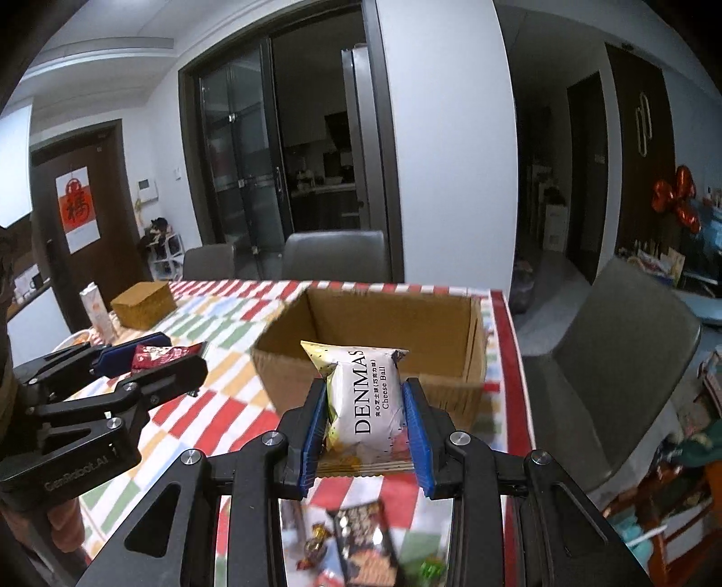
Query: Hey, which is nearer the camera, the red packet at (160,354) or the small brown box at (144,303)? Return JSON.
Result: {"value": "red packet"}
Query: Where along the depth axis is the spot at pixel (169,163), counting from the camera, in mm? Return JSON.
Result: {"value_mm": 1602}
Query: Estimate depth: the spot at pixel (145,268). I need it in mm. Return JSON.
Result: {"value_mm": 1878}
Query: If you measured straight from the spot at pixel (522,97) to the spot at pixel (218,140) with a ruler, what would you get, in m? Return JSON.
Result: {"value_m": 3.955}
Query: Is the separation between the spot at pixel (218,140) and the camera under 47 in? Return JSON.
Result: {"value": false}
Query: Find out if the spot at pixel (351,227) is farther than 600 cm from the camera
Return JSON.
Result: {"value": false}
